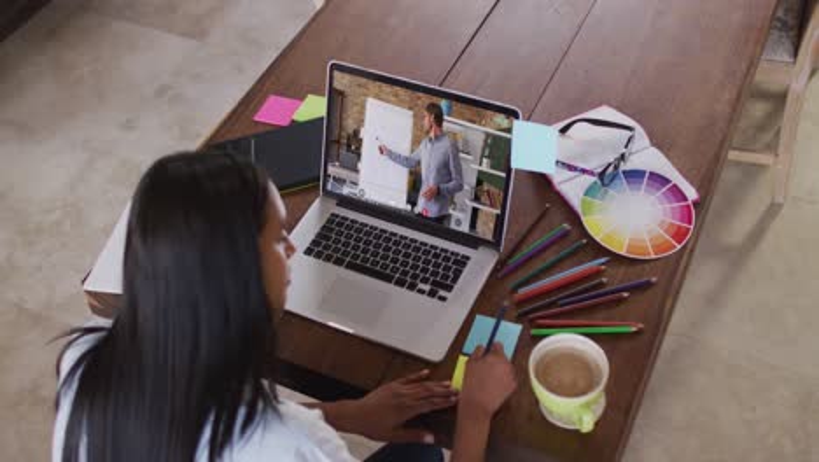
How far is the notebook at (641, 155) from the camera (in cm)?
146.8
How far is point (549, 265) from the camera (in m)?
1.321
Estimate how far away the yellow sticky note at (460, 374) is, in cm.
121.2
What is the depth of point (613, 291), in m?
1.280
